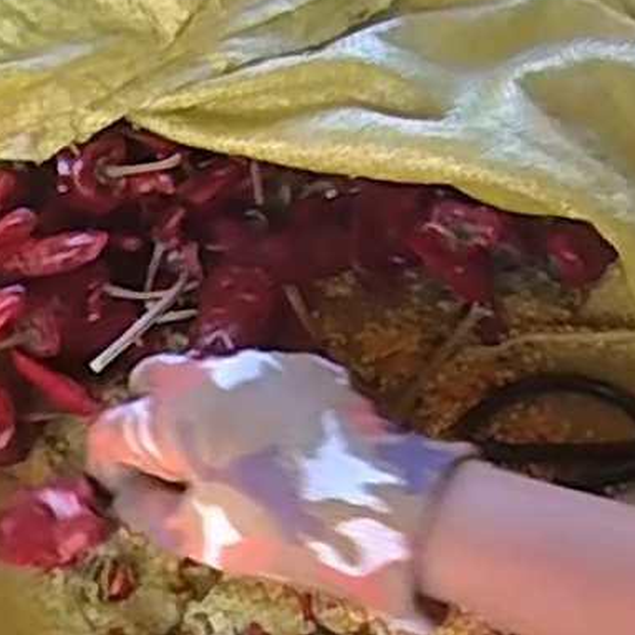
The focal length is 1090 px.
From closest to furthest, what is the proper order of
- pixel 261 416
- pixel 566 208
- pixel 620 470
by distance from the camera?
1. pixel 261 416
2. pixel 566 208
3. pixel 620 470

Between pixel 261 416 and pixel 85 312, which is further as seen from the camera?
pixel 85 312

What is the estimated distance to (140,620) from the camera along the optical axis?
42.0 cm

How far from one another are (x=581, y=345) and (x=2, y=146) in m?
0.269

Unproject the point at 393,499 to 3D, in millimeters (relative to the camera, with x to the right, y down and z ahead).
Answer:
(24, 57, 342)

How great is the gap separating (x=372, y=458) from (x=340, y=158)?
0.137m

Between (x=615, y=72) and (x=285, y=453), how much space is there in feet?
0.848

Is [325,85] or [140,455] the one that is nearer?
[140,455]

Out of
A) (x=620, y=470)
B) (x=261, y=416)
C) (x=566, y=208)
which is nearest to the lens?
(x=261, y=416)

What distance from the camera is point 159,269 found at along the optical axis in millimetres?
500

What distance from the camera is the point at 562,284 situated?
1.789 ft

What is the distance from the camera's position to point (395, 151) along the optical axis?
0.430m

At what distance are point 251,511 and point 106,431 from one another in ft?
0.210

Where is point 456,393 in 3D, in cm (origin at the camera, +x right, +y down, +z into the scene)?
(6.3, 3.5, 49.4)

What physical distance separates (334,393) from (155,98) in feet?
0.486

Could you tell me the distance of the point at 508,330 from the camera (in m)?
0.512

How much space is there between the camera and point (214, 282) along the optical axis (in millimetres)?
499

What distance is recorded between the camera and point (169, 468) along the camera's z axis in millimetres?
364

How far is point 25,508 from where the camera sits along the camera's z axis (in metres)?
0.391

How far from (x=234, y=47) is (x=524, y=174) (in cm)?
13.2

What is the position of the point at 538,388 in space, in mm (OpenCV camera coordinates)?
(102, 33, 500)

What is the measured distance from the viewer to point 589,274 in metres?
0.546
